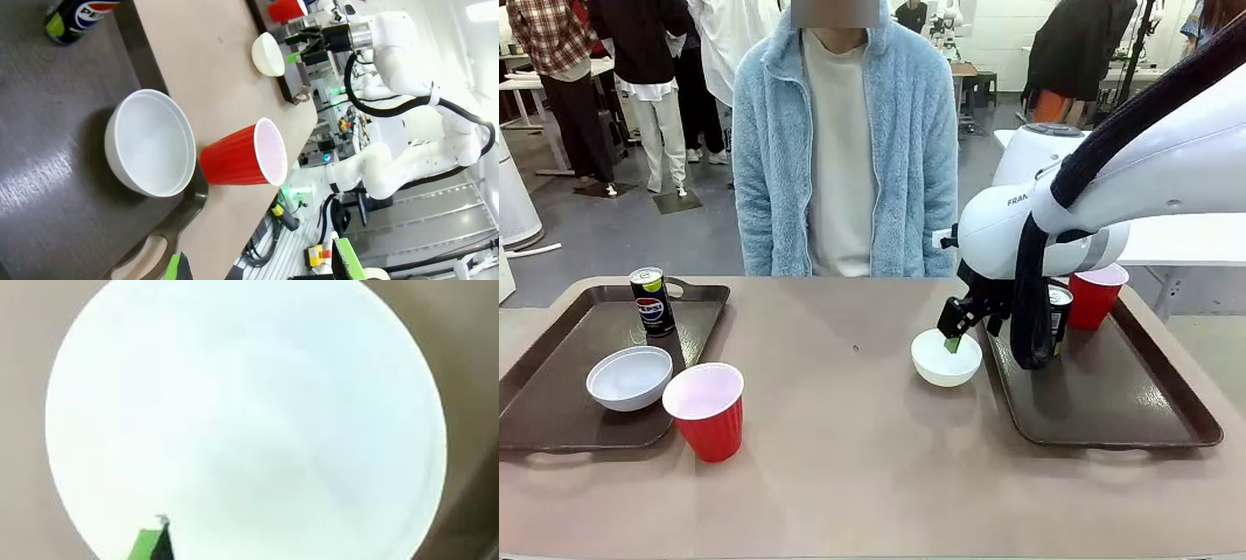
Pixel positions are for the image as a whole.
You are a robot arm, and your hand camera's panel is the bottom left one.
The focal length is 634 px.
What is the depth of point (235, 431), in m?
0.174
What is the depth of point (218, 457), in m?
0.175
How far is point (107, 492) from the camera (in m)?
0.173
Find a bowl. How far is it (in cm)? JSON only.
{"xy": [247, 432], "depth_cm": 17.4}
